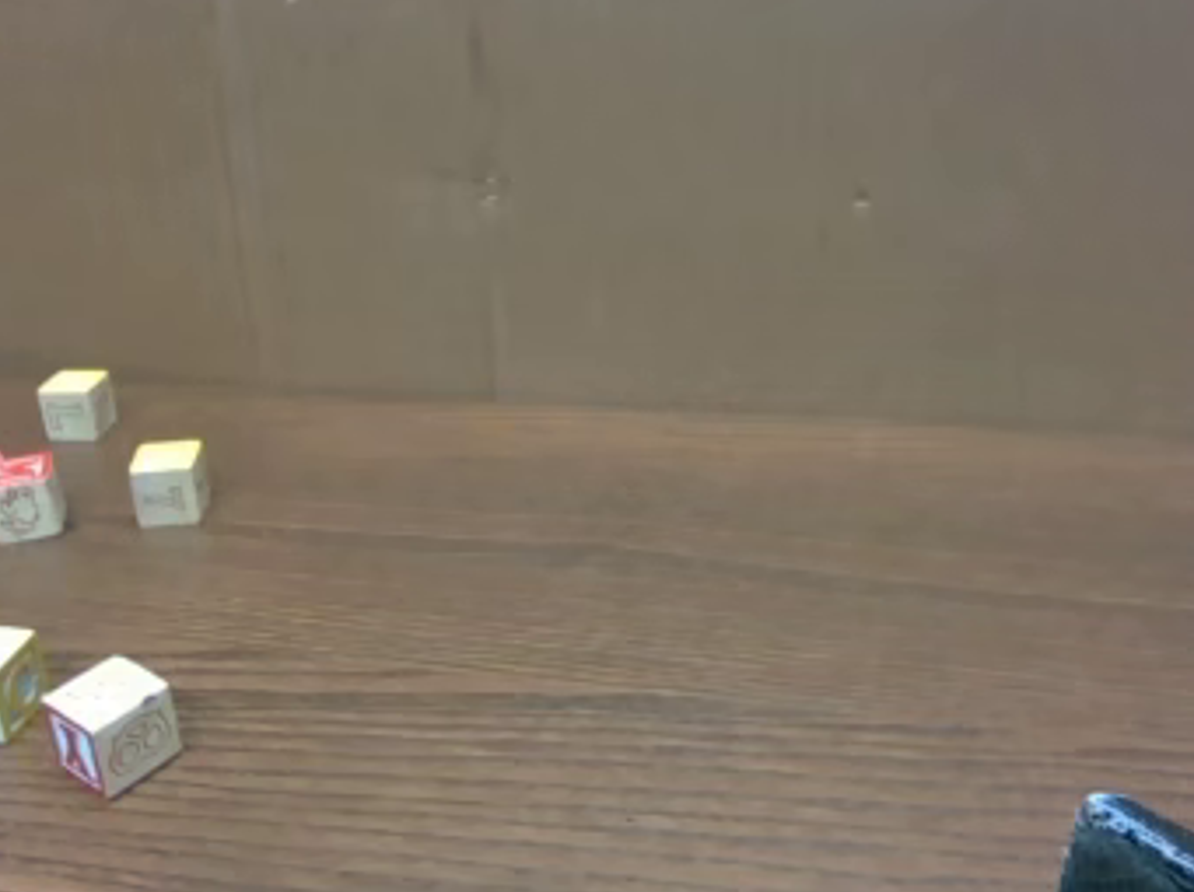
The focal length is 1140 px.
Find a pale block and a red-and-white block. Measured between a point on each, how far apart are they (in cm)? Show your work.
Pale block: pixel (113, 725), depth ≈ 36.2 cm
Red-and-white block: pixel (19, 477), depth ≈ 52.1 cm
Offset in the image plane ≈ 12.3 cm
Depth offset = 52.1 − 36.2 = 15.9 cm
Total distance = √(offset in the image plane² + depth offset²) = √(12.3² + 15.9²) = 20.1 cm
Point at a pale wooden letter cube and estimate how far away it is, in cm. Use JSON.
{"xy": [169, 477], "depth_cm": 52.4}
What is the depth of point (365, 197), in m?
0.624
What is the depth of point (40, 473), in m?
0.523
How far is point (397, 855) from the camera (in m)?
0.343
